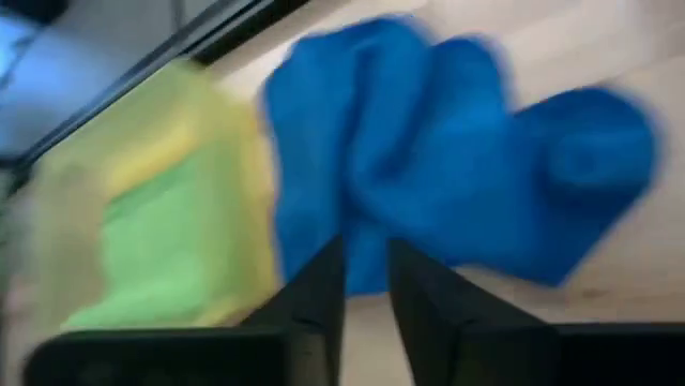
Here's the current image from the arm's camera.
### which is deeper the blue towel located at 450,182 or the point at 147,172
the point at 147,172

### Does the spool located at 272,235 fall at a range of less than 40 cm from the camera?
no spool in this image

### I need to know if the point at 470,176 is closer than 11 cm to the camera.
no

